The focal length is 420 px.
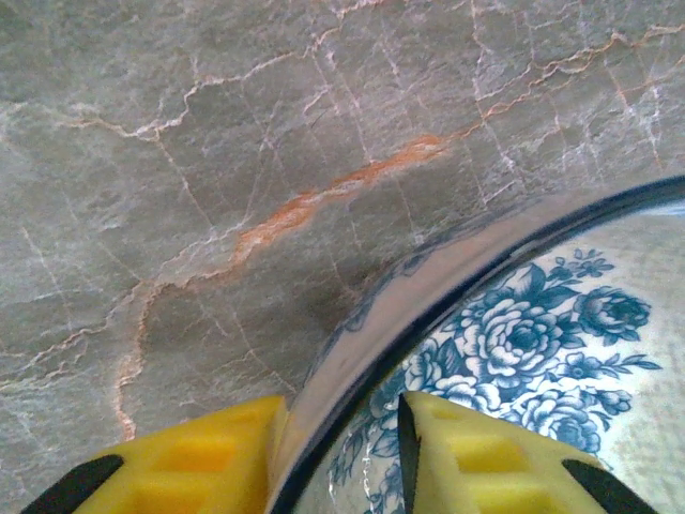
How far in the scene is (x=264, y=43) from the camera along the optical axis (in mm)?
83

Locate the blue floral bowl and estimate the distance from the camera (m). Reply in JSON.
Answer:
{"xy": [535, 343], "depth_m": 0.106}

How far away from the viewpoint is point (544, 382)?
0.361 ft

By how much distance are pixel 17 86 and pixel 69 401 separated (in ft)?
0.216

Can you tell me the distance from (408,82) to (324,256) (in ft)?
0.139

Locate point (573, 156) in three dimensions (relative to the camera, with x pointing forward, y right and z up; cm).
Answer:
(10.6, 6.0, 2.6)

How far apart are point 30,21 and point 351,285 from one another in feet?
0.262

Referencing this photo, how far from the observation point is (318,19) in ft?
0.274

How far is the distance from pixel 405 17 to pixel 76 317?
0.094 m

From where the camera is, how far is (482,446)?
0.070 m

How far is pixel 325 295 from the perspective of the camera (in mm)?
101

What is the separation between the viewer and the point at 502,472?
0.200 ft

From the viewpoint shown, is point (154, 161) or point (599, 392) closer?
point (154, 161)

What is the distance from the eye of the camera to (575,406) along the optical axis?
111 mm

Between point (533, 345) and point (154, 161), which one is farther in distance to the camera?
point (533, 345)

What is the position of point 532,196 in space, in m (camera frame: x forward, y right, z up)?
(0.106, 0.049, 0.016)

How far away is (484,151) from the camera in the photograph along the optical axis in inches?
3.93
